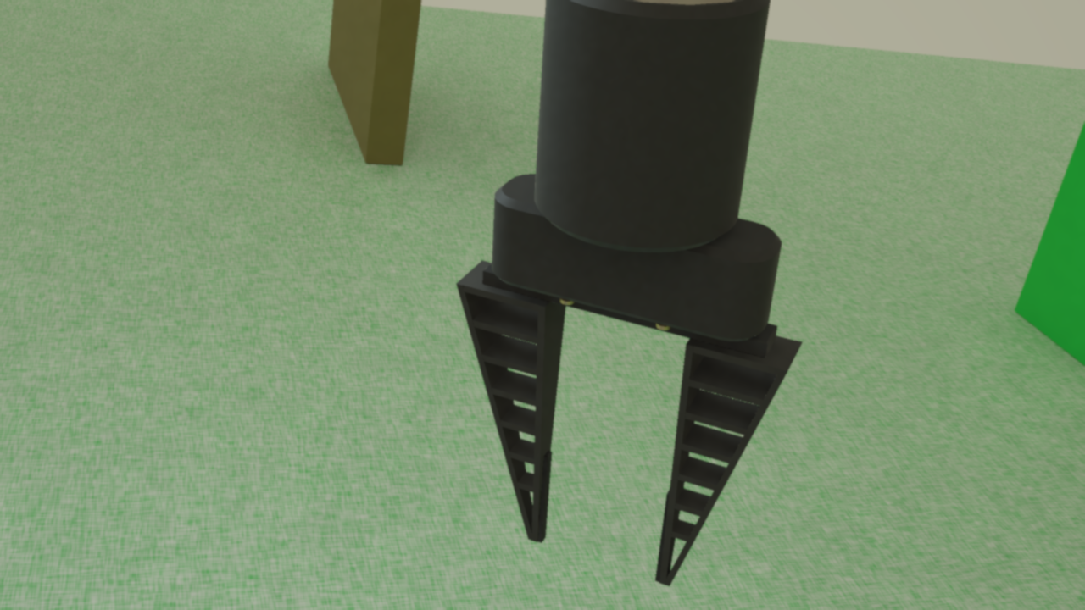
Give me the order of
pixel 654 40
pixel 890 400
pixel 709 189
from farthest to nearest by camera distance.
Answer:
pixel 890 400 > pixel 709 189 > pixel 654 40

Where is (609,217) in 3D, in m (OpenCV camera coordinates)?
(0.020, -0.026, 0.356)

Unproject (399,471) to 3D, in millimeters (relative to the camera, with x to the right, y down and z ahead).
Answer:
(-222, 259, 1868)

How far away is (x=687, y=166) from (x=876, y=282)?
8.646 feet

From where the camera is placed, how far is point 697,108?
340mm

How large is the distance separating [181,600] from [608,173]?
4.422 feet

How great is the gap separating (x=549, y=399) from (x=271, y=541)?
52.06 inches

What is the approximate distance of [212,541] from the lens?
1650 millimetres

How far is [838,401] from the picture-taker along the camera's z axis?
2.31 meters

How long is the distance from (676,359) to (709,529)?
54.9cm

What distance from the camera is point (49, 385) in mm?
1928

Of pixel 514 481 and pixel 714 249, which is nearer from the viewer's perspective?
pixel 714 249

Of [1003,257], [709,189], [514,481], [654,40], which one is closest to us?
[654,40]

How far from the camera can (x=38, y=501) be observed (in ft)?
5.47

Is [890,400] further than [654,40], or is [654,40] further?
[890,400]

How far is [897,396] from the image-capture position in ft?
7.74

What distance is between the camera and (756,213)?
3168mm

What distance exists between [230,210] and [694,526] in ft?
7.74

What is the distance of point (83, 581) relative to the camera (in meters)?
1.54

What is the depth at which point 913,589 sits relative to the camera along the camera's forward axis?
1.81m

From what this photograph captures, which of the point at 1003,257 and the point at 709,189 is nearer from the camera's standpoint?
the point at 709,189

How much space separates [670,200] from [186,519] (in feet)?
4.83

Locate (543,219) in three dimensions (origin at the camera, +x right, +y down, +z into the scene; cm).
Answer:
(0.0, -2.7, 38.8)
